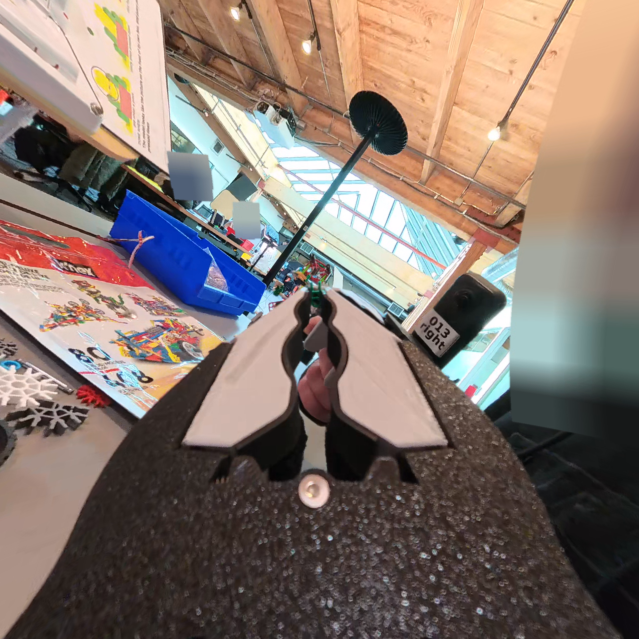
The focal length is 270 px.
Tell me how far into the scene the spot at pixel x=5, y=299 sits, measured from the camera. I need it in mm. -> Roughly 218 mm.
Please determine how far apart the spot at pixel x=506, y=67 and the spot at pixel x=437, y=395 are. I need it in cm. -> Around 361.7 cm.
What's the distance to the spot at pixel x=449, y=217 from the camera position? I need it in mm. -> The depth is 4092 mm.
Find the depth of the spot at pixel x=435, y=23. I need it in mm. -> Somewhere near 2428 mm.
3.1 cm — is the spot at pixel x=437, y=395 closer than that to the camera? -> No.
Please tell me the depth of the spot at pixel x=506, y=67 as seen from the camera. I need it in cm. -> 238.1 cm or so.
